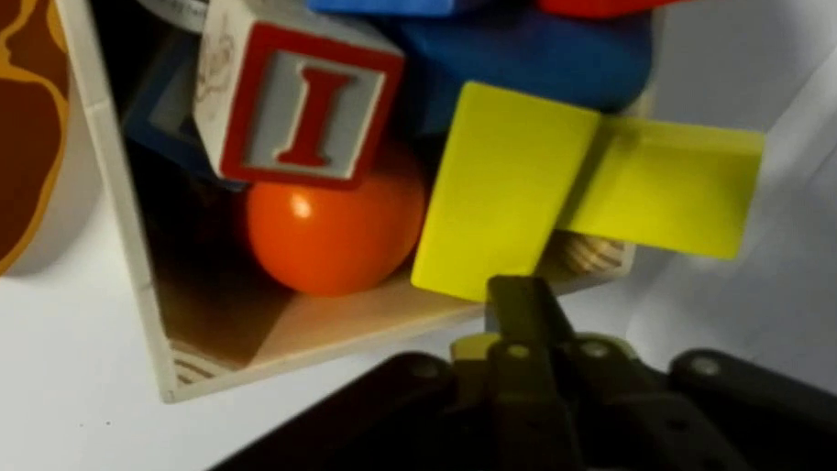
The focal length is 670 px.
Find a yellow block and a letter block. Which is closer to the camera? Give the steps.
Yellow block: at (519, 136), depth ≈ 14.3 cm
Letter block: at (299, 72), depth ≈ 11.5 cm
Compare the depths: 11.5 < 14.3
Closer to the camera: letter block
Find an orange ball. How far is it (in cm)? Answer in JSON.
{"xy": [332, 237], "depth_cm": 15.7}
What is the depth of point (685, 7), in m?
0.234
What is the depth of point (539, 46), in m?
0.142
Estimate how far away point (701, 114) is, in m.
0.259
